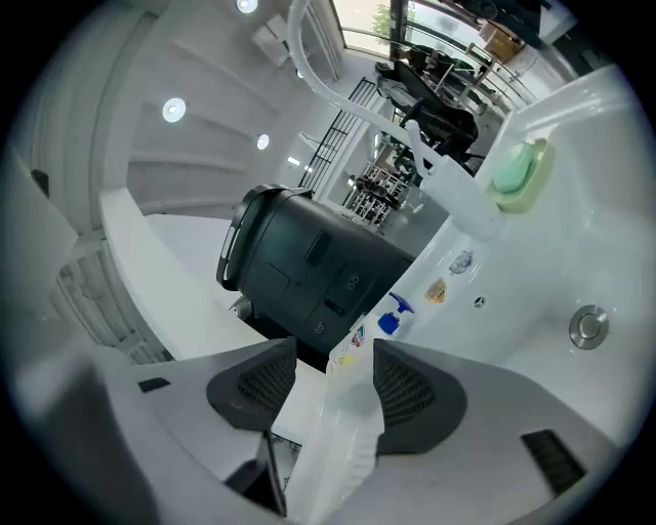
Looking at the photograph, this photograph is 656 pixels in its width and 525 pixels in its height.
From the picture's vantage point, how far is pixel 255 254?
0.572m

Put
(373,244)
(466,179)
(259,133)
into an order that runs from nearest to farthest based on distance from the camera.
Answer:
(466,179)
(373,244)
(259,133)

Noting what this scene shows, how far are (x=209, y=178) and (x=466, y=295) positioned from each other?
18.576 ft

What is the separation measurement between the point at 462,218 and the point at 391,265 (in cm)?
36.2

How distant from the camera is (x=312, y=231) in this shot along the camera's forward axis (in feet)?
1.725

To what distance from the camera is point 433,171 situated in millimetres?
148

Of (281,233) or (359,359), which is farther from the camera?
(281,233)

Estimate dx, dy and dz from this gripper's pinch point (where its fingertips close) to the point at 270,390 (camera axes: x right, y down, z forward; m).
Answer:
(-0.024, 0.011, -0.043)

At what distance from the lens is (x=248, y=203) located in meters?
0.485

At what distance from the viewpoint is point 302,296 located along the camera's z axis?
0.567m

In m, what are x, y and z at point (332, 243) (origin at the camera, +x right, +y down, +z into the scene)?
(0.005, -0.069, 0.520)

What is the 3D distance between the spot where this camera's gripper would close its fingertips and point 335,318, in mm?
477

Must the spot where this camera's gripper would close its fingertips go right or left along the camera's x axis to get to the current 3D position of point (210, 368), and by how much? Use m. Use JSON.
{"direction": "left", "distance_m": 0.038}

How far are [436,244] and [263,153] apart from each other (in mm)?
6314

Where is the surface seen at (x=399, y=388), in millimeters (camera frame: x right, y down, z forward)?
(35, 64, 63)

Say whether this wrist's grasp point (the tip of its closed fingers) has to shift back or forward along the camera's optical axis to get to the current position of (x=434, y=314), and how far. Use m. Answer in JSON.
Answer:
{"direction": "forward", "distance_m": 0.088}

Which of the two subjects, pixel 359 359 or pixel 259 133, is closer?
pixel 359 359

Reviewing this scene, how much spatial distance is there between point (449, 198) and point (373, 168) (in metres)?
6.150

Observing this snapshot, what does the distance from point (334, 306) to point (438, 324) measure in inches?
15.55

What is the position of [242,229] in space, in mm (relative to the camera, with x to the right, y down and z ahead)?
(-323, -127, 515)

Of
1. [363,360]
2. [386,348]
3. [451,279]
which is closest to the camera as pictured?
[386,348]

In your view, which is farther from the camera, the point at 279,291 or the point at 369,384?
the point at 279,291

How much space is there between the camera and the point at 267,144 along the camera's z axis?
435.7 centimetres

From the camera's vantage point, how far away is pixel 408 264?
1.724 feet

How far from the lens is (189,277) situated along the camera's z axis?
0.525 metres

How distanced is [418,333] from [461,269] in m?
0.111

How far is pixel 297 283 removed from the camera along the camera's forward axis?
1.834ft
